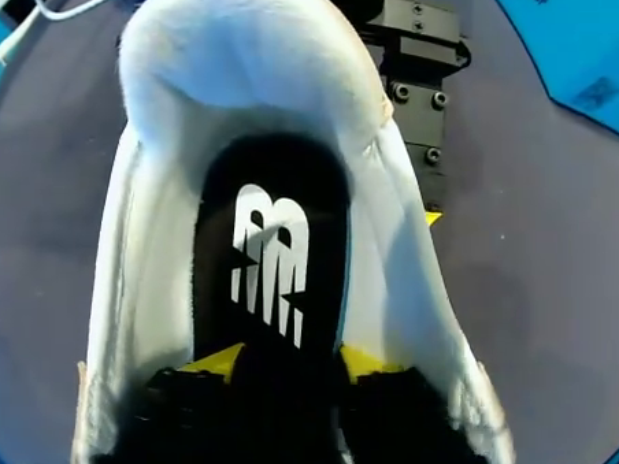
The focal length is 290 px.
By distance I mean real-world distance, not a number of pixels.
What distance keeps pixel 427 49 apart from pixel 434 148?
3.3cm

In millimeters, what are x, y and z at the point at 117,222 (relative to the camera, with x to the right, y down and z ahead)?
(-47, -3, 60)

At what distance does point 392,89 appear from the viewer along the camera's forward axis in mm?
85

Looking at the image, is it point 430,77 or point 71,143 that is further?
point 71,143

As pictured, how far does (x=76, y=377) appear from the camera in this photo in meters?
0.129

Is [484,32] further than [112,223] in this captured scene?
Yes

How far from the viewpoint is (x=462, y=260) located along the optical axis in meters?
0.144

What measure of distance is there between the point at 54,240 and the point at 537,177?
34.0 cm

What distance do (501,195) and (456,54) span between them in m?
0.109

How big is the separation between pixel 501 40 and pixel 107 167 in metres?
0.333

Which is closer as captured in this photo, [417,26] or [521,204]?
[417,26]

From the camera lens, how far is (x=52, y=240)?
143mm

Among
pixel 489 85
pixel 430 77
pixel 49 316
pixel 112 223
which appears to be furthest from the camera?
pixel 489 85

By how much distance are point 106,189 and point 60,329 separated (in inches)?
4.06

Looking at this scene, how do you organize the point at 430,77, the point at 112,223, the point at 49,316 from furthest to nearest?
the point at 49,316, the point at 430,77, the point at 112,223

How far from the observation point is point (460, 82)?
0.531 ft

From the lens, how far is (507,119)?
0.159 meters

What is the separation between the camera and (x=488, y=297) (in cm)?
14.0

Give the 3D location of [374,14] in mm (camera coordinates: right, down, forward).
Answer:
(21, -67, 69)

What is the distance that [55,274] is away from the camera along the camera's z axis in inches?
5.48

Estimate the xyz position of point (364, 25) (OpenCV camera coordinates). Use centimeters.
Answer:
(1.8, -6.4, 7.2)

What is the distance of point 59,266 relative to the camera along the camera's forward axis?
14.0cm

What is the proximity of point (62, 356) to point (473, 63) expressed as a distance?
14.43 inches
